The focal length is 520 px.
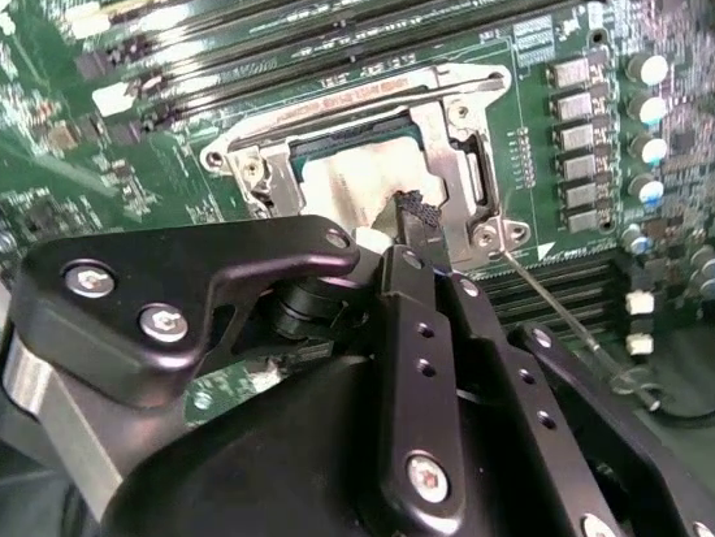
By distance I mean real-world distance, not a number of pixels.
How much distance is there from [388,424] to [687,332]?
0.191 m

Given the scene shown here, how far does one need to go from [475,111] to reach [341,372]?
104mm

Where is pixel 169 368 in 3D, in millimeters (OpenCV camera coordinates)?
(-25, 13, 70)

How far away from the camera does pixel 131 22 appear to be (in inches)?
5.64

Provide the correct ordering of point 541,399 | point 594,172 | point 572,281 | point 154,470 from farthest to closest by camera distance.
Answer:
point 572,281 → point 594,172 → point 541,399 → point 154,470

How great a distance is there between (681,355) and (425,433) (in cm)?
17.6

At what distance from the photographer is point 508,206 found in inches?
7.08

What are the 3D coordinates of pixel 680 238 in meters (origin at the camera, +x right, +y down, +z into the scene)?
(0.120, -0.011, 0.187)

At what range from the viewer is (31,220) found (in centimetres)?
17.7

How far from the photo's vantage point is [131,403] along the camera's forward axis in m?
0.072

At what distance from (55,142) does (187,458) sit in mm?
147

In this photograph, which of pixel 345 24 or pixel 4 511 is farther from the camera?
pixel 4 511

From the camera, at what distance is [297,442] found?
0.070 metres

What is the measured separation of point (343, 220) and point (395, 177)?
2.3 centimetres

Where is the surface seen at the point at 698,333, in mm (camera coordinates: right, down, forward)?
(139, 27, 206)

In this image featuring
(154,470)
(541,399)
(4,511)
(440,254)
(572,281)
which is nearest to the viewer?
(154,470)

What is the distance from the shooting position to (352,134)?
16.3 cm

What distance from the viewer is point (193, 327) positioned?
0.075 m

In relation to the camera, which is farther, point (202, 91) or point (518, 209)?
point (518, 209)

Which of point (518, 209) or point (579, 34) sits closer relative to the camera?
point (579, 34)

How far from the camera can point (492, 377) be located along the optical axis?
9.6cm

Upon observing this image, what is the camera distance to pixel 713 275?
0.186 metres
